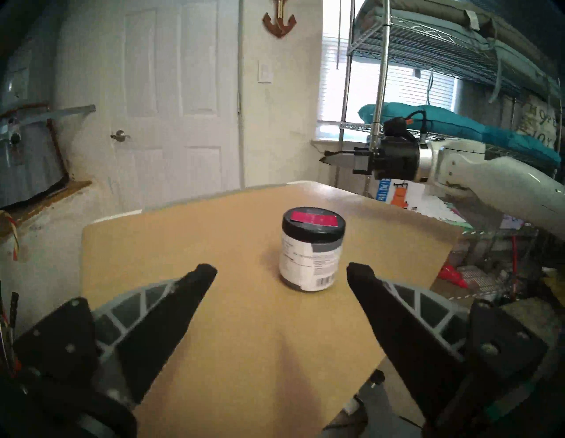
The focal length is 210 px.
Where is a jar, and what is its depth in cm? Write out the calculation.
Position in the image: (311, 253)
Edges: (304, 291), (316, 207)
Span in pixels = √((316 − 304)² + (291 − 207)²) = 85 px
Real span ≈ 9.9 cm
Depth = focal length × real span / span in pixels = 210 × 9.9 / 85 = 24.5 cm
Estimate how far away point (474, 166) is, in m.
0.285
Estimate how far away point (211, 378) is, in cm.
15.0
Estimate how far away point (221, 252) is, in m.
0.312
